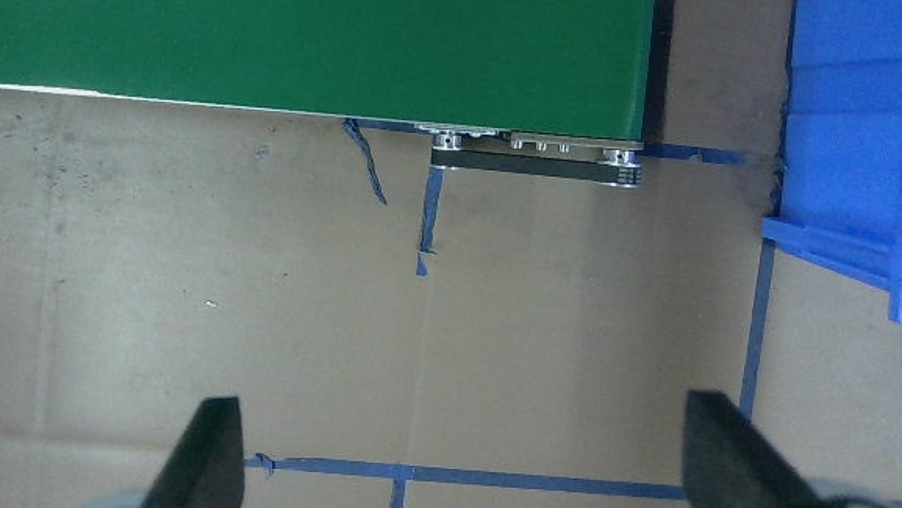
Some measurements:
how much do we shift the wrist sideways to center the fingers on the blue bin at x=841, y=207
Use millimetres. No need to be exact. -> The lateral shift required before the jaws line up with the blue bin at x=841, y=207 is 246 millimetres to the right.
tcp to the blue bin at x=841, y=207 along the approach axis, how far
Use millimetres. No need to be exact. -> For the fingertips to be even with the blue bin at x=841, y=207, the arm must advance 272 millimetres.
